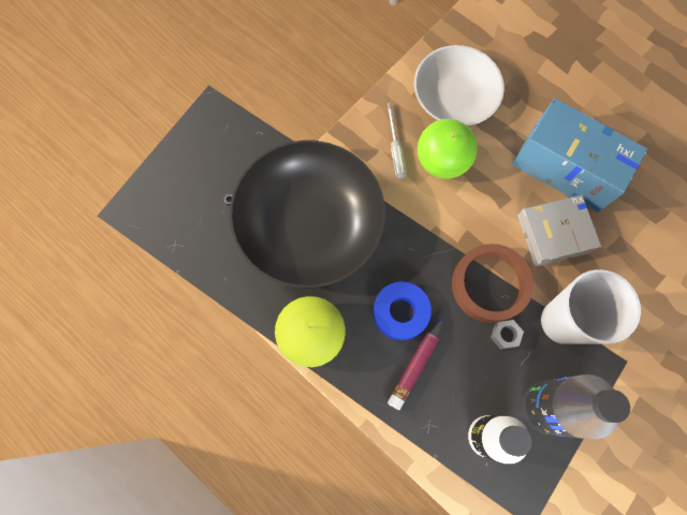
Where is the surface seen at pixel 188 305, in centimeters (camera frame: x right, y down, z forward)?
(-38.6, 11.9, 148.4)

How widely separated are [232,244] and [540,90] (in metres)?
0.47

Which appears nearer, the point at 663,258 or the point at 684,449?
the point at 684,449

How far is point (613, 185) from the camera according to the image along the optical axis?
0.71 meters

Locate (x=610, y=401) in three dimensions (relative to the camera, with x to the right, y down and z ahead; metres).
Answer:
(0.248, 0.134, 0.554)

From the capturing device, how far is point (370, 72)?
5.431ft

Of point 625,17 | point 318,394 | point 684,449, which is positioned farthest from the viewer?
point 318,394

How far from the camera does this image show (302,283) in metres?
0.72

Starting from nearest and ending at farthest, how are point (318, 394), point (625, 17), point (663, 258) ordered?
point (663, 258) → point (625, 17) → point (318, 394)

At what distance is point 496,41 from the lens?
2.787 ft

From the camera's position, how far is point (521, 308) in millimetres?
729

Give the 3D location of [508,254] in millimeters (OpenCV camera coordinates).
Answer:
(206, -3, 746)

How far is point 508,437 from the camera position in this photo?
60.4cm

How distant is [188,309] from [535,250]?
0.97 meters

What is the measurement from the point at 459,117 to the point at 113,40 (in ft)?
4.08

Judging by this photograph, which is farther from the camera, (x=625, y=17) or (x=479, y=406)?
(x=625, y=17)

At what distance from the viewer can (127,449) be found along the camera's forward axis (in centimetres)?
116.0

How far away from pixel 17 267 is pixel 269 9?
975 mm

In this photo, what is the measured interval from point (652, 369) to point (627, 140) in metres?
0.28

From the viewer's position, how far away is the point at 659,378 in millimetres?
735

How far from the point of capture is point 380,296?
2.411ft

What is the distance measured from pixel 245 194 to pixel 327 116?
923 millimetres
